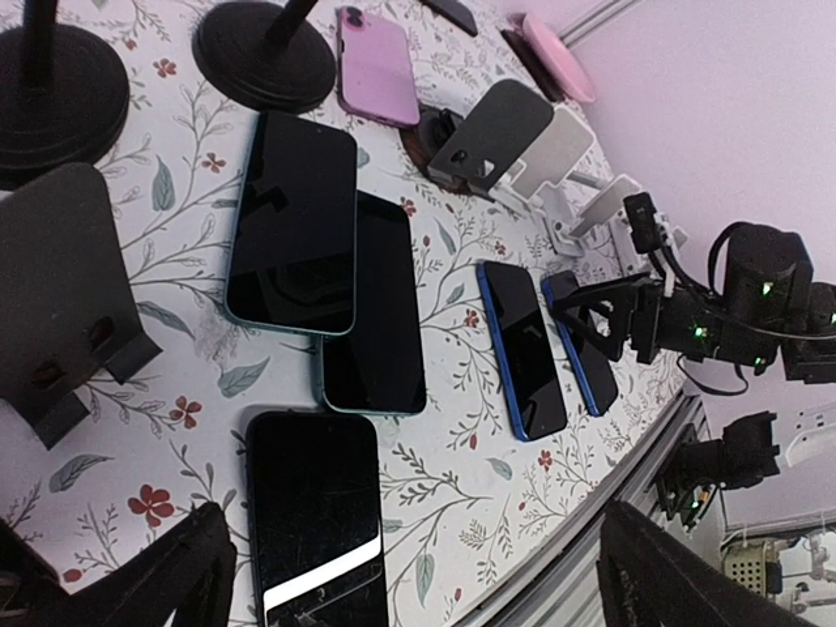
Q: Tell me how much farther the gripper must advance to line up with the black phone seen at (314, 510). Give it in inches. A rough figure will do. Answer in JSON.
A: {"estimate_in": 3}
